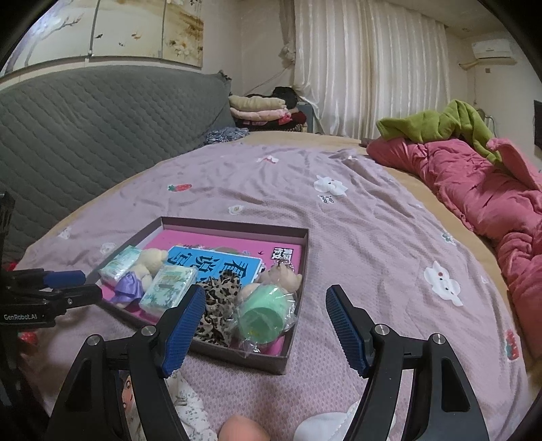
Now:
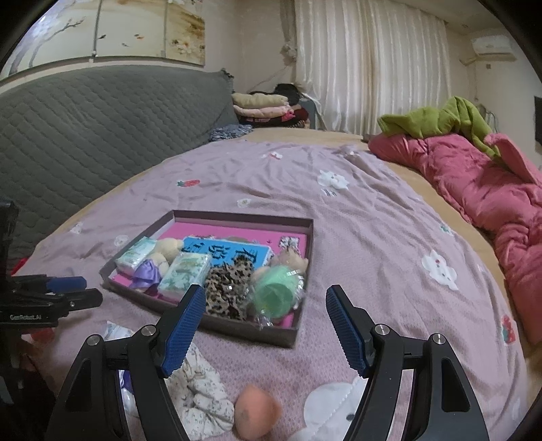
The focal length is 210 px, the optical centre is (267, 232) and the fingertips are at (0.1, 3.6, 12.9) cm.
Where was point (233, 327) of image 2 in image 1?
[218, 352]
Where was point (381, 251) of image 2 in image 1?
[382, 264]
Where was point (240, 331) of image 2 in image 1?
[224, 356]
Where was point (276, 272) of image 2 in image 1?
[264, 293]
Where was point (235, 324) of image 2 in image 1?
[219, 349]
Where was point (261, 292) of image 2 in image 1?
[247, 317]
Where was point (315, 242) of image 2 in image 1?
[311, 253]
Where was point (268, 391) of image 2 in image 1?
[255, 420]
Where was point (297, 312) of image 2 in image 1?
[288, 336]
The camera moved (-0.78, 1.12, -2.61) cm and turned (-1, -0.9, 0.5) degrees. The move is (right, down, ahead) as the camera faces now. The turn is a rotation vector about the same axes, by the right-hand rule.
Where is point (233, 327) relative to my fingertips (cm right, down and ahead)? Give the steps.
Same point in image 1: (218, 352)
Lens distortion: too large to triangulate
Depth ≈ 19.3 cm
Right of the camera ≈ -3.4 cm
Down from the camera ≈ 9.5 cm
From the fingertips = (right, down, depth) - fingertips = (-3.4, 9.5, 19.3) - (0.1, 3.6, 12.9) = (-3.5, 5.9, 6.4) cm
If I closed now, would that point be between the fingertips? no
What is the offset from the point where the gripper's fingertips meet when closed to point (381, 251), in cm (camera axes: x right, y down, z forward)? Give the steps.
Same point in image 1: (382, 264)
Lens distortion: too large to triangulate
Depth ≈ 31.0 cm
Right of the camera ≈ 19.0 cm
Down from the camera ≈ 3.1 cm
From the fingertips = (right, down, depth) - fingertips = (19.0, 3.1, 31.0) - (0.1, 3.6, 12.9) = (18.9, -0.5, 18.1) cm
If I closed now, would that point be between the fingertips? no
